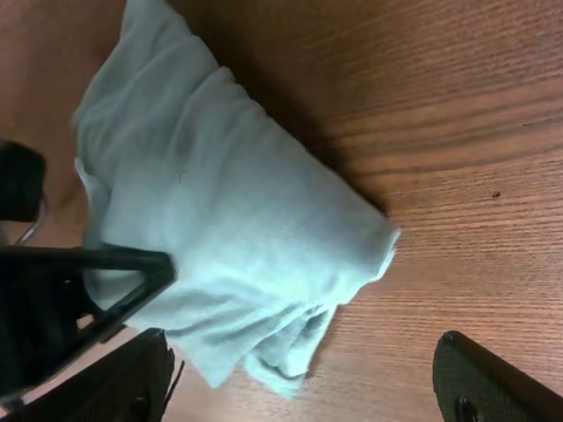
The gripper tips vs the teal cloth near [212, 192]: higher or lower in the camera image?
lower
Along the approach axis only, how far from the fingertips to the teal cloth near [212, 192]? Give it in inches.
3.7
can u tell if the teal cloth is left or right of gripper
left
